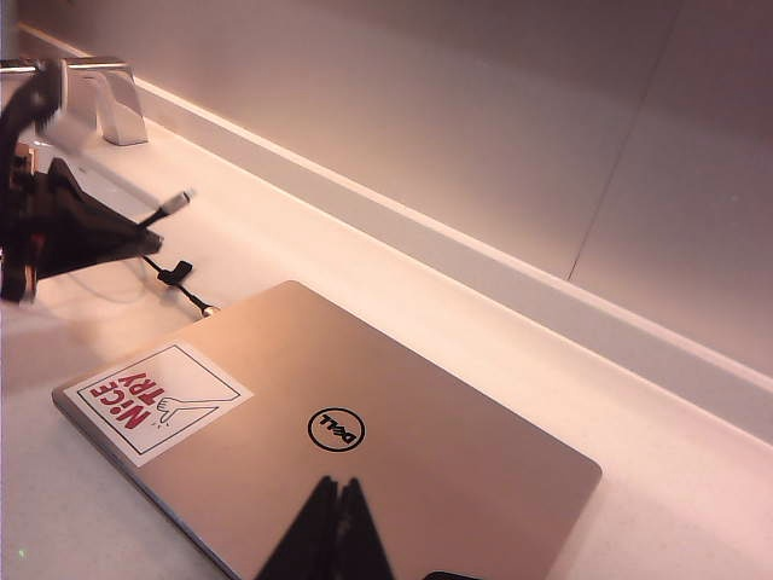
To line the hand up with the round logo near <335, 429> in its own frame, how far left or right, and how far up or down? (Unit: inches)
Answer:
left: 1.4, down: 8.0
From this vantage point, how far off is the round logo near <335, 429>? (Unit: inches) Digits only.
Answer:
15.1
